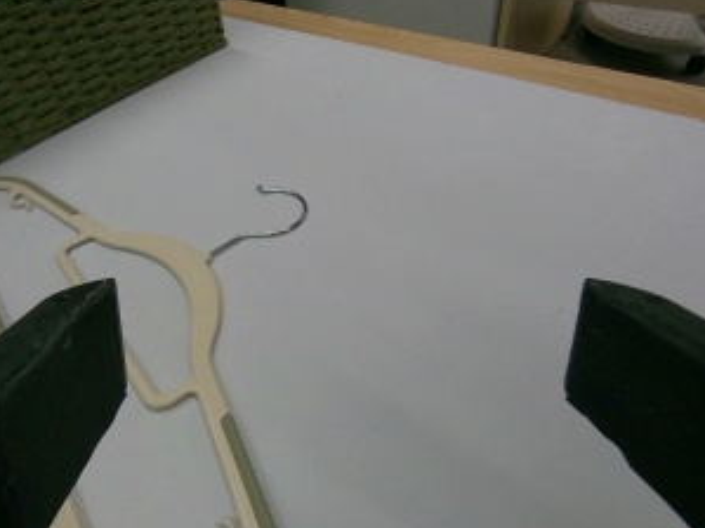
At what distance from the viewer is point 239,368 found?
248 mm

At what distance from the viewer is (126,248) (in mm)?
311

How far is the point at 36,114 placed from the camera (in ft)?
1.30

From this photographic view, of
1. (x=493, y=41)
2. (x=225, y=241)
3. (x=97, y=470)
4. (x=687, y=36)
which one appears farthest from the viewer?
(x=687, y=36)

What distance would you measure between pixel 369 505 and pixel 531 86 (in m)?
0.36

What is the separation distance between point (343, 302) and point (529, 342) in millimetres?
94

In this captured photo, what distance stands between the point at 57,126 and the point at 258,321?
29.1 centimetres

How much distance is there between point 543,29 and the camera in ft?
5.51

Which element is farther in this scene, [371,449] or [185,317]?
[185,317]

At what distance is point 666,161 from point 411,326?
0.22 metres

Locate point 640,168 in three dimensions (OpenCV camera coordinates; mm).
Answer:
(183, -61, 349)

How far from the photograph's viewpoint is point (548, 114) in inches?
15.78

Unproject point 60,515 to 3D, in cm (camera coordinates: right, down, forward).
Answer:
(-12.0, 10.3, 19.7)

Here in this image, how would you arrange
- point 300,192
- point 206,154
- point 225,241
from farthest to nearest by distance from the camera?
point 206,154 → point 300,192 → point 225,241

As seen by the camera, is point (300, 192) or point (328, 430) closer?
point (328, 430)

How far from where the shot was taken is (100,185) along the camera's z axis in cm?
36.3

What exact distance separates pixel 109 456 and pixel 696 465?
217mm

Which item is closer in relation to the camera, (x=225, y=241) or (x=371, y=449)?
(x=371, y=449)

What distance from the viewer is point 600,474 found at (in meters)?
0.21

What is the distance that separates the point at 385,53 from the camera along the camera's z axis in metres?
0.49

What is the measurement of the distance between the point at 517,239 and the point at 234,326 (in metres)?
0.17

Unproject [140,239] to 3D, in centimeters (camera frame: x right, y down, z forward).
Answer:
(-13.6, -1.6, 31.6)

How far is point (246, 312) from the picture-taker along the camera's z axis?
0.897ft
